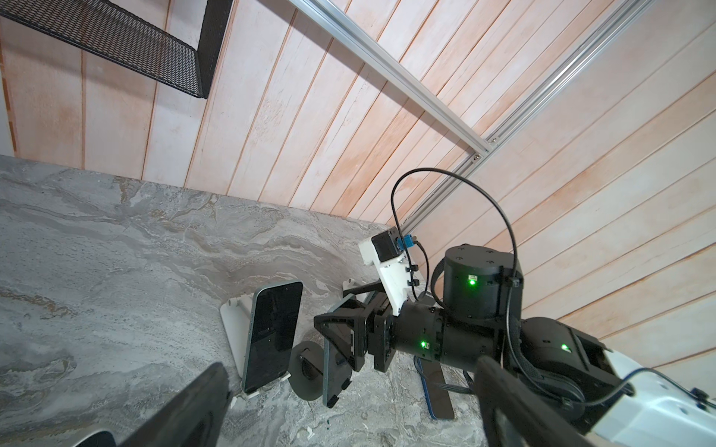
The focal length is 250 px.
the phone stand located at (304, 370) side-to-side offset from the gripper axis (m; count left as positive) = 0.073
TCP approach distance the phone stand located at (304, 370) (m) = 0.211
